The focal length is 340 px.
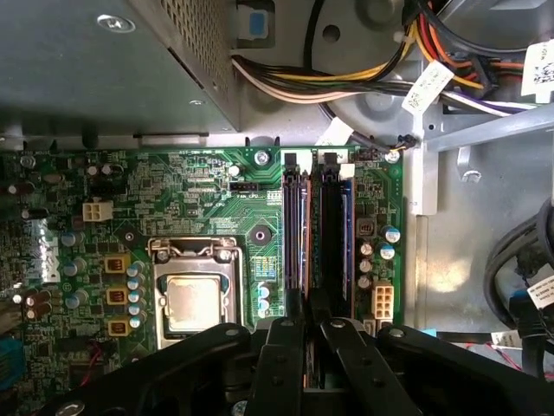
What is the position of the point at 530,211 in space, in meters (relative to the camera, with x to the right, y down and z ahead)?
(0.156, 0.000, 0.209)

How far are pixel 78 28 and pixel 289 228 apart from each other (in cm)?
12.5

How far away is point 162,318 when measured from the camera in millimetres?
194

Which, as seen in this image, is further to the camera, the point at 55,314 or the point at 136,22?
the point at 55,314

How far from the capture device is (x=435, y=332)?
0.661 feet

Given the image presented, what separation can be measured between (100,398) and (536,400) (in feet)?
0.31

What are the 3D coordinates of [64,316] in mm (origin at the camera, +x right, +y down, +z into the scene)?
(-126, 62, 200)

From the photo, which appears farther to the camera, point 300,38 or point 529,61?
point 300,38

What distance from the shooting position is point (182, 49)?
84 millimetres

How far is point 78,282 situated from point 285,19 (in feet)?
0.63

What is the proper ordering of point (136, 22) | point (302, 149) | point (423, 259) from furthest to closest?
point (423, 259) > point (302, 149) > point (136, 22)

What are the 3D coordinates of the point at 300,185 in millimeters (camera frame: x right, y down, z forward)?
(11, -13, 167)

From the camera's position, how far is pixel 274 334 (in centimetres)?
11.1

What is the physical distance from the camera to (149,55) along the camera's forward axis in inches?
3.02

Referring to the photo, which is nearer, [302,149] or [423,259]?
[302,149]

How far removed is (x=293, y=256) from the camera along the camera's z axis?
175 millimetres

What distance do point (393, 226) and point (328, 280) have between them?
0.05 meters

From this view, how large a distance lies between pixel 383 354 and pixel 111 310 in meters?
0.16

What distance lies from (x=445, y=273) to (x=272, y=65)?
16.4 cm

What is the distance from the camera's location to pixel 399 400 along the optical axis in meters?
0.07

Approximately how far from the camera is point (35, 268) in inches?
7.78

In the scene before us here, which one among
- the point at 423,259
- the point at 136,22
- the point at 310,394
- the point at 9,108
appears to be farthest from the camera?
the point at 423,259

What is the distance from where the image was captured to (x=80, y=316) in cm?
20.0
